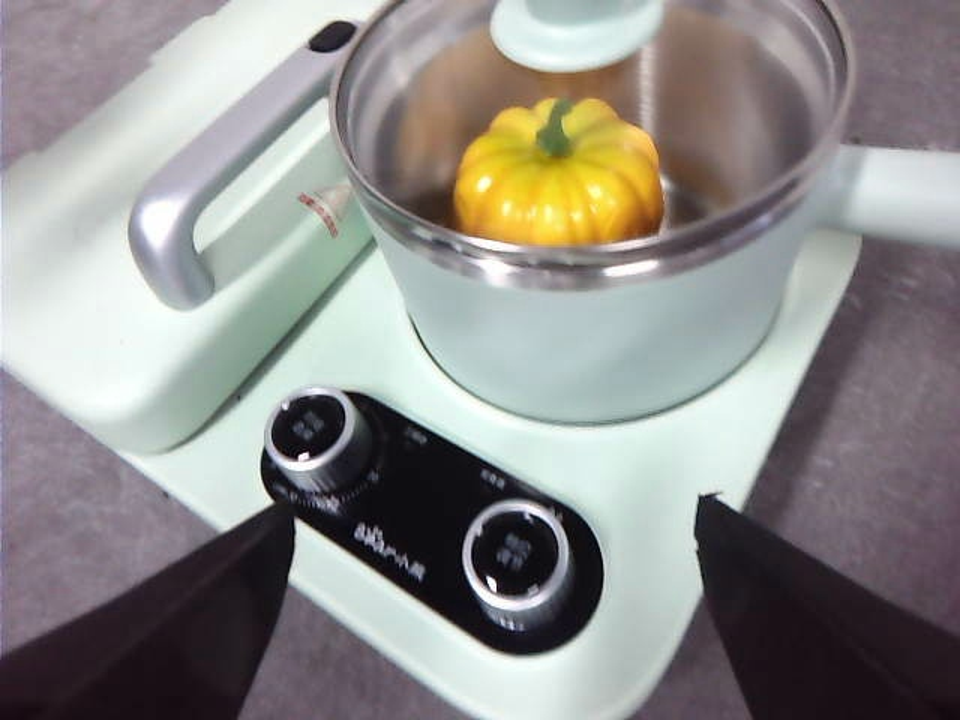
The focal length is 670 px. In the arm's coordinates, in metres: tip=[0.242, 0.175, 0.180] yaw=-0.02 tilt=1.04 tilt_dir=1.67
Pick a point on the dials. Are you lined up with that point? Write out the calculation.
Dials: pixel (492, 518)
Where the gripper would land if lowered straight down: (561, 661)
Error right in the picture ≈ -0.016 m
Error up in the picture ≈ 0.036 m
Picture right, in the arm's axes = (cos(yaw), sin(yaw)) = (cos(-0.02), sin(-0.02)) = (1.000, -0.020)
Picture up, in the arm's axes = (-sin(yaw), cos(yaw)) = (0.020, 1.000)
Move = error right × picture right + error up × picture up = -0.016 × (1.000, -0.020) + 0.036 × (0.020, 1.000) = (-0.015, 0.036) m
Goal = tip + move = (0.242, 0.175) + (-0.015, 0.036) = (0.227, 0.211) m
Length of the move = √((-0.015)² + 0.036²) = 0.039 m
Lined up (within 0.02 m)? 0.039 ≥ 0.02, so no
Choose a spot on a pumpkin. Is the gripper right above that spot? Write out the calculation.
Pumpkin: pixel (560, 171)
Where the gripper would land if lowered straight down: (561, 661)
Error right in the picture ≈ 0.016 m
Error up in the picture ≈ 0.144 m
Picture right, in the arm's axes = (cos(yaw), sin(yaw)) = (cos(-0.02), sin(-0.02)) = (1.000, -0.020)
Picture up, in the arm's axes = (-sin(yaw), cos(yaw)) = (0.020, 1.000)
Move = error right × picture right + error up × picture up = 0.016 × (1.000, -0.020) + 0.144 × (0.020, 1.000) = (0.019, 0.144) m
Goal = tip + move = (0.242, 0.175) + (0.019, 0.144) = (0.261, 0.319) m
Length of the move = √(0.019² + 0.144²) = 0.145 m
Lined up (within 0.02 m)? 0.145 ≥ 0.02, so no
